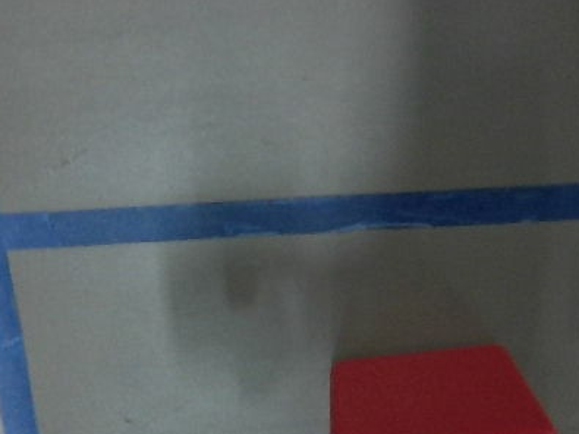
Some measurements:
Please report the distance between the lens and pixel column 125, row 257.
Around 18.7 cm

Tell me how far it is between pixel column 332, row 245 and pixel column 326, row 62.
Around 4.8 cm

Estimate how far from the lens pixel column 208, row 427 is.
Around 19.8 cm

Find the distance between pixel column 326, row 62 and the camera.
Around 17.4 cm

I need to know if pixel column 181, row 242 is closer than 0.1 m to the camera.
No

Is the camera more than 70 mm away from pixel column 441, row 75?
Yes

